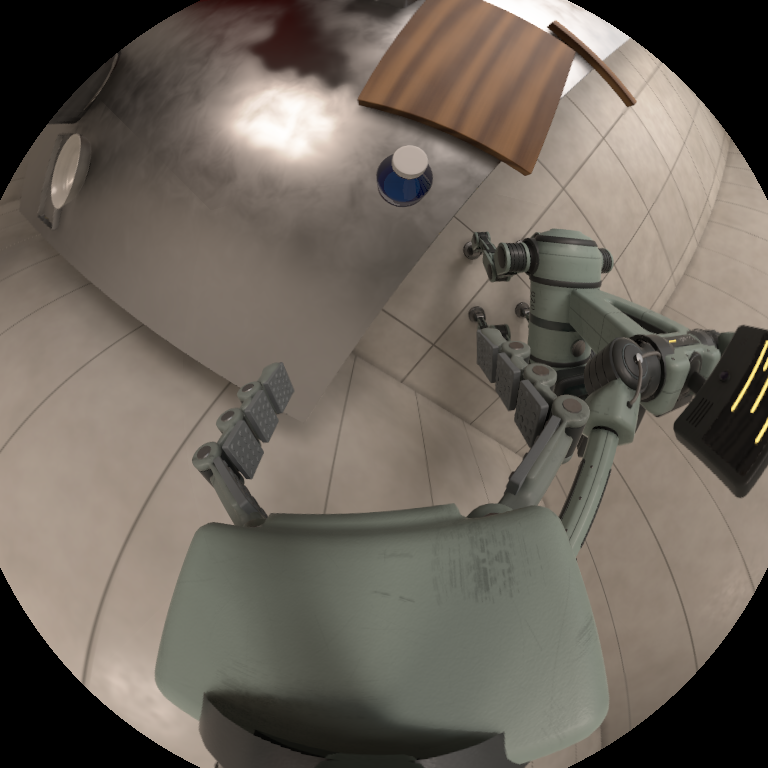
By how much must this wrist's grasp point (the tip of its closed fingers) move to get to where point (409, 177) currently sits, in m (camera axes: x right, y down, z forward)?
(0.026, -0.177, 0.033)

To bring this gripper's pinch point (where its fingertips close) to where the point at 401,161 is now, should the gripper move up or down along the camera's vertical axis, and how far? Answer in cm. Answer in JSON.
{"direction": "up", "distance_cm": 18.3}

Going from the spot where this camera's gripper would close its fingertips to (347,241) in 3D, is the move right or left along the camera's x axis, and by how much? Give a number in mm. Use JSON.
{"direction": "left", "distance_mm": 48}

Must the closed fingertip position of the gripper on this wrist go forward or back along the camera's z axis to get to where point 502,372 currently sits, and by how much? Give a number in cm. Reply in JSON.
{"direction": "back", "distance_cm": 4.0}

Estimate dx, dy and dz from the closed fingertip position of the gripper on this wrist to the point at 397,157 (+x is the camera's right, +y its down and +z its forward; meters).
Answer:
(0.015, -0.186, 0.015)

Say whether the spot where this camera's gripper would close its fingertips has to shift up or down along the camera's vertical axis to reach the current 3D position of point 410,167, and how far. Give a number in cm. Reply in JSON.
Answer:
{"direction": "up", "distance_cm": 17.8}

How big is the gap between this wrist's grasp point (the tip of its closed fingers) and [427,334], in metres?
1.243

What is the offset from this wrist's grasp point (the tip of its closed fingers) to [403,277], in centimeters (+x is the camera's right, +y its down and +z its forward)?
(3.1, -14.0, 19.8)

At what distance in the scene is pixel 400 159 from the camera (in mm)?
165

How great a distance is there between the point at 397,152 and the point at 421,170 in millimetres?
28

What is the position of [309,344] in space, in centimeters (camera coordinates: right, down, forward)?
(-12.2, -6.5, 40.5)

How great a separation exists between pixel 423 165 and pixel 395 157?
0.085 feet

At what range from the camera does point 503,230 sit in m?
1.021

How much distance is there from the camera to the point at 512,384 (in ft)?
0.331

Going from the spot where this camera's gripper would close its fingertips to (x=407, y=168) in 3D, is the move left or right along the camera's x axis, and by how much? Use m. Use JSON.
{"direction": "right", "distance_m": 0.023}

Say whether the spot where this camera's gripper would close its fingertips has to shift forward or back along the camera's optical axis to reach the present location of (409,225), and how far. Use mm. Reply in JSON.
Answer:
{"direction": "forward", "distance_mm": 157}

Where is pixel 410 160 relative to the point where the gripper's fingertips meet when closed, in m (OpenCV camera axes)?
(0.026, -0.184, 0.016)

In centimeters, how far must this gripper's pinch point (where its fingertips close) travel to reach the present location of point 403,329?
121.7

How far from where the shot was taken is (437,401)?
158.3 centimetres

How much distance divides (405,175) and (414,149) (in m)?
0.028
